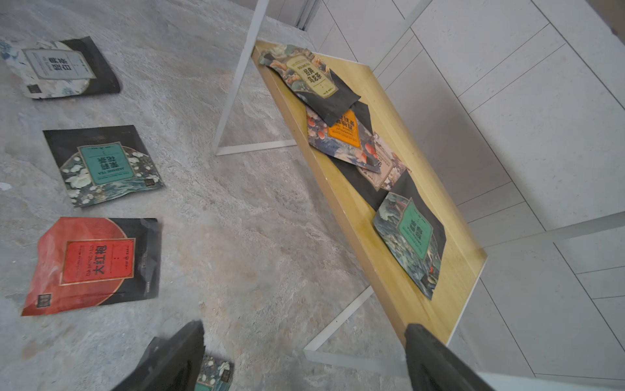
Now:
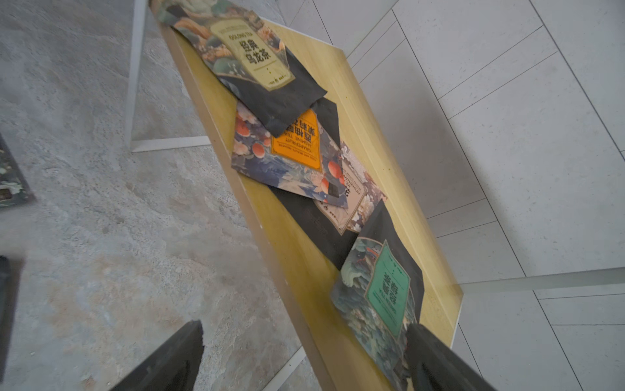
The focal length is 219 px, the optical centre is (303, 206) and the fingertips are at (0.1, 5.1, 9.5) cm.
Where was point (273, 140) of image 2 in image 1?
[329, 129]
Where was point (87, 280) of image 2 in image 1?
[196, 240]
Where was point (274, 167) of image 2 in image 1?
[331, 145]
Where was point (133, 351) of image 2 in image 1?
[226, 291]
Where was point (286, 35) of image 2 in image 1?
[328, 60]
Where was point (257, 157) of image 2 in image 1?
[320, 139]
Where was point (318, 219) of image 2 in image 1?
[361, 179]
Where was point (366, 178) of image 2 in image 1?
[393, 156]
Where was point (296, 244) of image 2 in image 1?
[348, 192]
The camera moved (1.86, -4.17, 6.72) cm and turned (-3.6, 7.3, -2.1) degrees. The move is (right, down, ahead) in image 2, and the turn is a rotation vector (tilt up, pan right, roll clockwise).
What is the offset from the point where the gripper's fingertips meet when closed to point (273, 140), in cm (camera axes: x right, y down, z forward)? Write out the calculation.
Same point in image 1: (329, 129)
Lens distortion: small
Corrected for the turn = (329, 129) rotated by (3.6, -7.3, 2.1) degrees = (304, 114)
Parallax in x = 304 - 273 = 31 px
Pixels from centre = 304 - 303 = 1 px
Depth = (focal length * move right - pixels from centre * move ahead) / parallax = (219 * 1.86 - 1 * 6.72) / 31 = (407.34 - 6.72) / 31 = 400.62 / 31 = 12.9 cm
Right of the camera: about -1.7 cm
Down from the camera: about -3.6 cm
Offset = (right, down, depth) - fingertips = (-1.7, -3.6, 12.9) - (0.1, 5.1, 9.5) = (-1.8, -8.7, 3.4) cm
If I closed now, would that point be between the fingertips? no
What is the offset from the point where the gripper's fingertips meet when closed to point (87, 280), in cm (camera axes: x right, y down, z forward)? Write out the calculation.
Same point in image 1: (196, 240)
Lens distortion: small
Corrected for the turn = (196, 240) rotated by (3.6, -7.3, 2.1) degrees = (159, 223)
Parallax in x = 159 - 87 = 72 px
Pixels from centre = 159 - 303 = -144 px
Depth = (focal length * move right - pixels from centre * move ahead) / parallax = (219 * 1.86 - (-144) * 6.72) / 72 = (407.34 - (-967.68)) / 72 = 1375.02 / 72 = 19.1 cm
Right of the camera: about -18.9 cm
Down from the camera: about 5.9 cm
Offset = (right, down, depth) - fingertips = (-18.9, 5.9, 19.1) - (0.1, 5.1, 9.5) = (-19.0, 0.8, 9.6) cm
If I closed now, would that point be between the fingertips? no
